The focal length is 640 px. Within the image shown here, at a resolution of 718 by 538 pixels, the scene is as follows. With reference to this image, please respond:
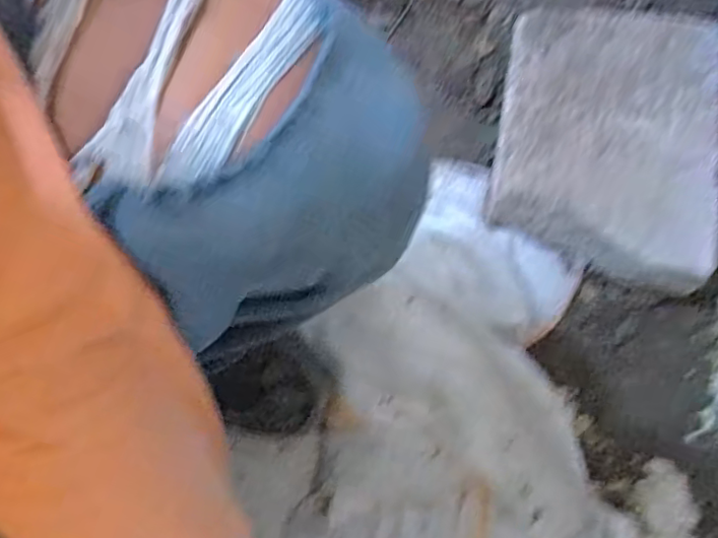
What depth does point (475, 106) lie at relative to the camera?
709 mm

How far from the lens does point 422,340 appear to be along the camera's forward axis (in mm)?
571

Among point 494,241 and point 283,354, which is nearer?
point 283,354

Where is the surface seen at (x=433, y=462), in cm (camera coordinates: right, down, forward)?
(6.6, 17.2, 56.5)

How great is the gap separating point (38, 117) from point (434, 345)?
43.7 cm

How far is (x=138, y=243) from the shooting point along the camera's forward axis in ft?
0.630

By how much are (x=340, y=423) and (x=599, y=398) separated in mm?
254

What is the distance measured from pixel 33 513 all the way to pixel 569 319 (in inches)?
20.47

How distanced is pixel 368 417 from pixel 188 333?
370 millimetres

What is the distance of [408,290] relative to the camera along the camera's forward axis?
57.1 cm

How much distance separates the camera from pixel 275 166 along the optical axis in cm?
17.3

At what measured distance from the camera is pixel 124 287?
200mm

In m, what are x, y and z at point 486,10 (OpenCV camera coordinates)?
(0.143, -0.290, 0.721)

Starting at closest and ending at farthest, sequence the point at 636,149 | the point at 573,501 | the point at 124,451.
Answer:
the point at 124,451 < the point at 573,501 < the point at 636,149

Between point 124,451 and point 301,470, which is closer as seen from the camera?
point 124,451

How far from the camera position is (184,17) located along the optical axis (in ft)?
0.554

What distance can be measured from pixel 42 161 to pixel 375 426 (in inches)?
17.36

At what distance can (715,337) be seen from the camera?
63.5 cm

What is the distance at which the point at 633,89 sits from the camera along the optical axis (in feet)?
2.026

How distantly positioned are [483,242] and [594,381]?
0.569 feet

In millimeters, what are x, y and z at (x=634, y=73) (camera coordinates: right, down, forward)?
(267, -189, 623)

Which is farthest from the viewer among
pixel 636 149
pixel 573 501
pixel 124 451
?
pixel 636 149

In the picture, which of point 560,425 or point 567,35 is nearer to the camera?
point 560,425
